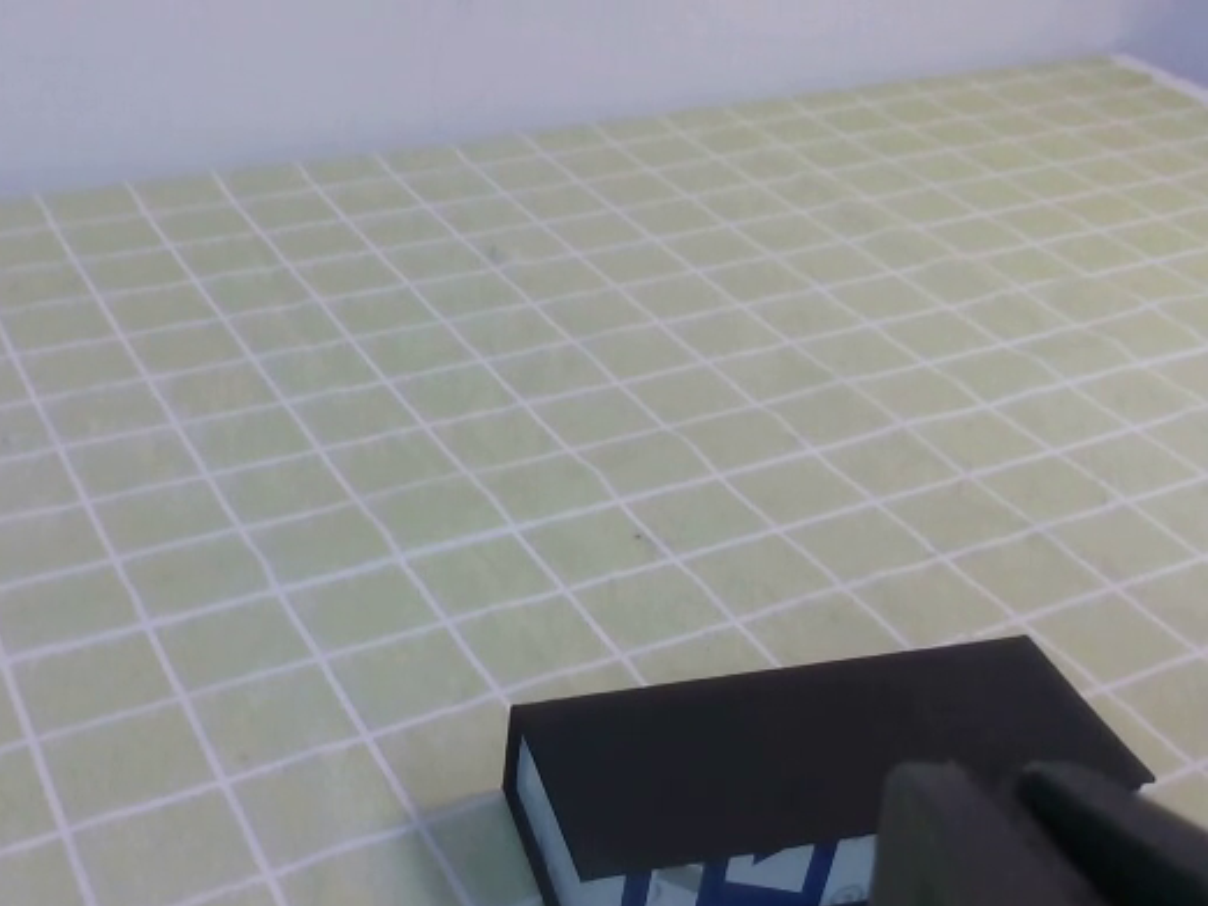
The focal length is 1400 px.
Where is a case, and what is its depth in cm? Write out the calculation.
Location: (812, 791)
Opposite edges: (520, 840), (1113, 732)
Size in pixels = √((1113 - 520)² + (840 - 732)²) = 603 px
True size ≈ 17.1 cm
Distance = focal length · true size / size in pixels = 1400 · 17.1 / 603 = 39.7 cm
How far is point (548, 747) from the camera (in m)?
0.40
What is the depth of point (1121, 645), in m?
0.50
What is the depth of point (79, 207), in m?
0.77
